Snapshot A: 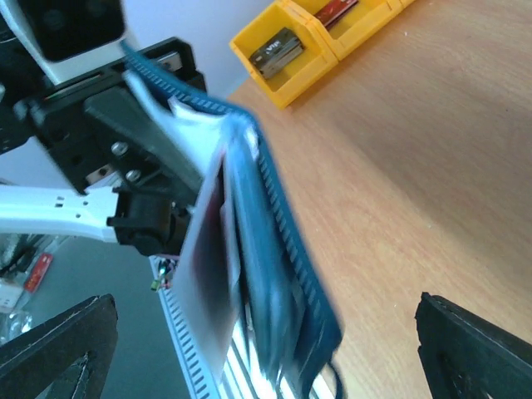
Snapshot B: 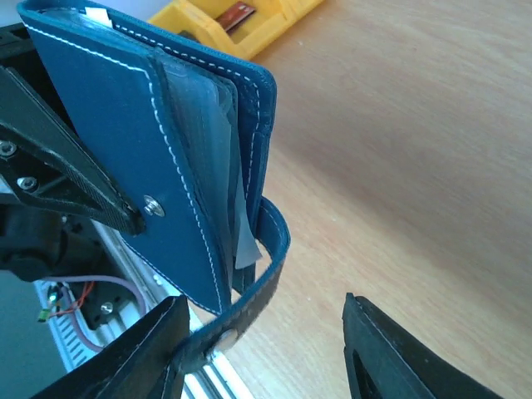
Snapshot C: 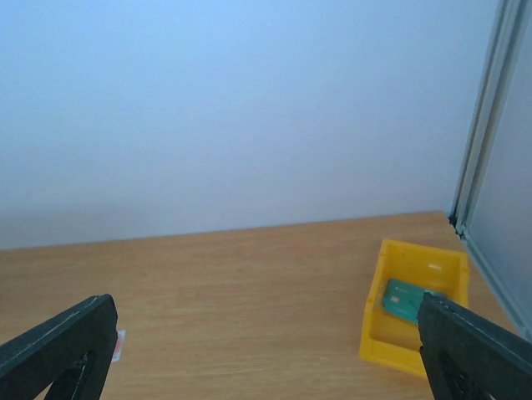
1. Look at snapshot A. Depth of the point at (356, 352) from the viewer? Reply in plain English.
Roughly 35 centimetres from the viewpoint.
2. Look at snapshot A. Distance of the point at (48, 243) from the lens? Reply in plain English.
Roughly 78 centimetres from the viewpoint.
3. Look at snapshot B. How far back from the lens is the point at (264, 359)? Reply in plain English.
Looks like 35 centimetres.
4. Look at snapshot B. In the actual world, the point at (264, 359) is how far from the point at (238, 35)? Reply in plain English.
~52 centimetres
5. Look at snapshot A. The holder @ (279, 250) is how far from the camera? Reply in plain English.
It's about 9 centimetres away.
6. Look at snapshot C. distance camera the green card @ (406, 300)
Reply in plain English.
About 51 centimetres from the camera.
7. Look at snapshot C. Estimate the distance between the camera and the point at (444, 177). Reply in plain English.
63 centimetres, roughly.
